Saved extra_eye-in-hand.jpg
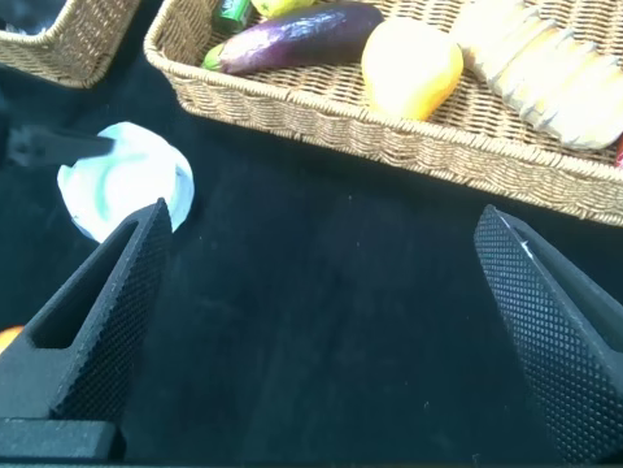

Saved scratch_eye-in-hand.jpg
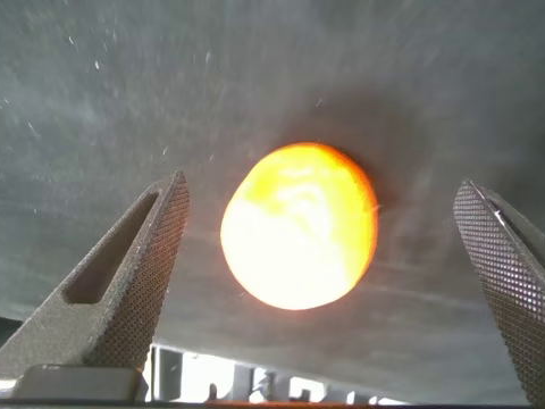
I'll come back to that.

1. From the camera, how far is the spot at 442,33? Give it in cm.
14.9 cm.
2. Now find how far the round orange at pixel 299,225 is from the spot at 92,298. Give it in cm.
8.4 cm.
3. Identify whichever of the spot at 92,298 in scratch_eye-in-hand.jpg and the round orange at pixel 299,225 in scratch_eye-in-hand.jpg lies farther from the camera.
The round orange at pixel 299,225 in scratch_eye-in-hand.jpg.
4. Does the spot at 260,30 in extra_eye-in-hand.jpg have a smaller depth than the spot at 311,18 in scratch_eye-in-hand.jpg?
No.
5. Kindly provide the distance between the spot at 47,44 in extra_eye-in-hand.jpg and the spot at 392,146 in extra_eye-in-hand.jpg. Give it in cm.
30.8 cm.
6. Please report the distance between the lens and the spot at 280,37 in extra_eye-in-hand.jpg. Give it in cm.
34.3 cm.
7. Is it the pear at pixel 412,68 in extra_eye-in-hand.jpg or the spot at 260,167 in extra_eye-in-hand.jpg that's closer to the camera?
The pear at pixel 412,68 in extra_eye-in-hand.jpg.
